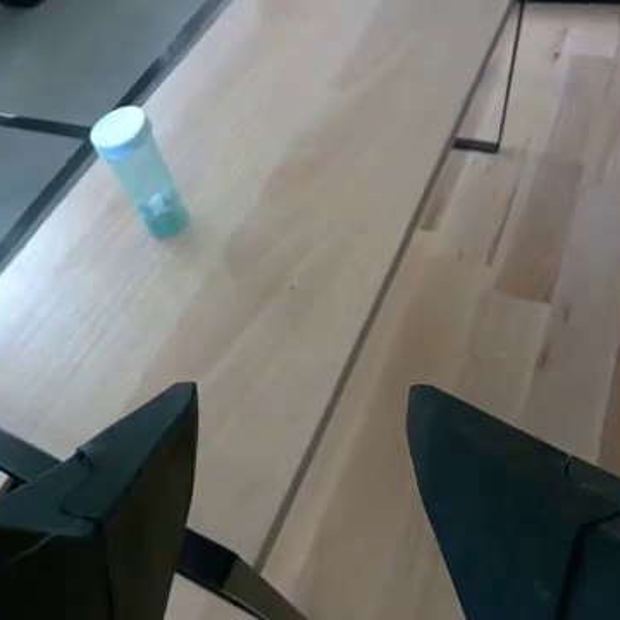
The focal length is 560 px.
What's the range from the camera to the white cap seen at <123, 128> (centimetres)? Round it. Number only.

24

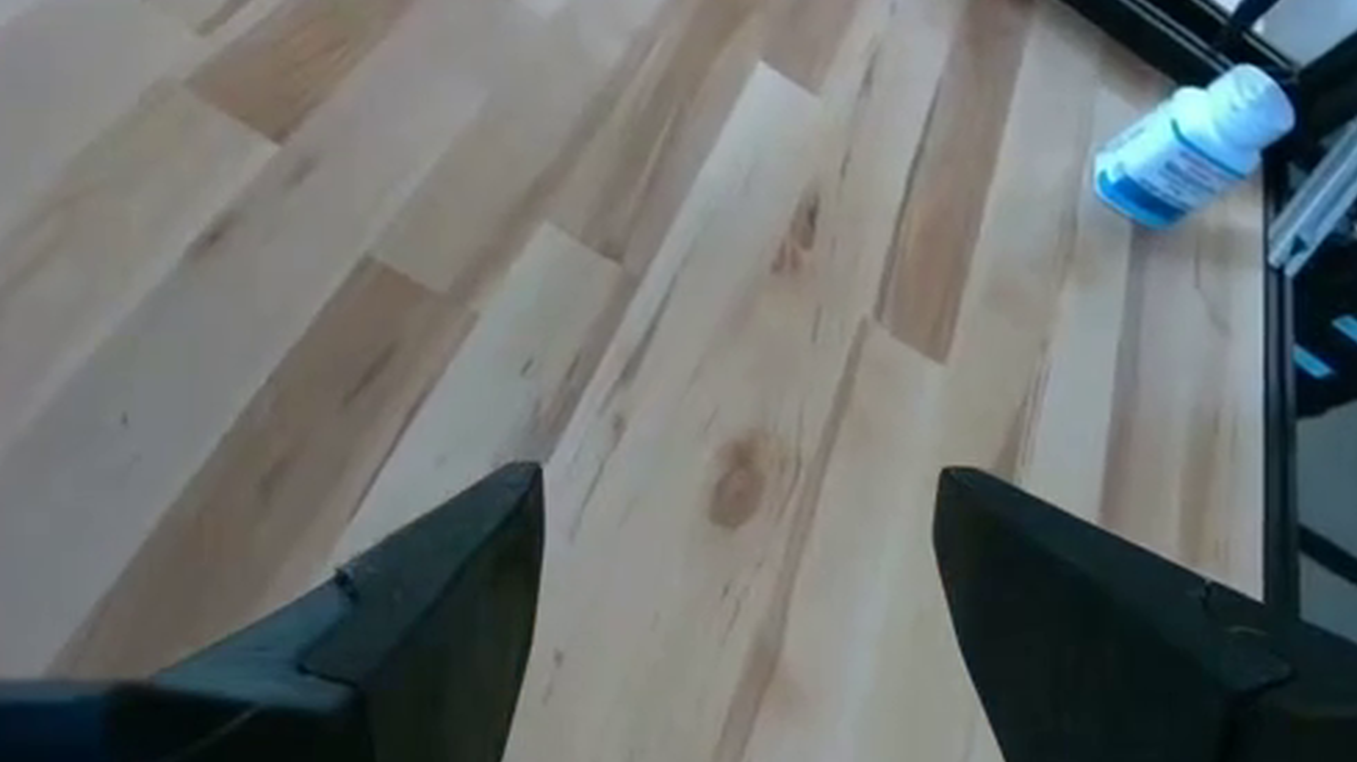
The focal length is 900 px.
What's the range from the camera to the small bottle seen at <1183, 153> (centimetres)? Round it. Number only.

44

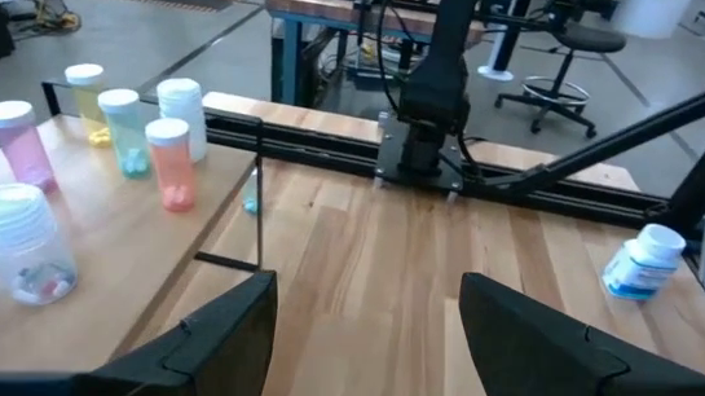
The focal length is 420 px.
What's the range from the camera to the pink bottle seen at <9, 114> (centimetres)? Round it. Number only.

27

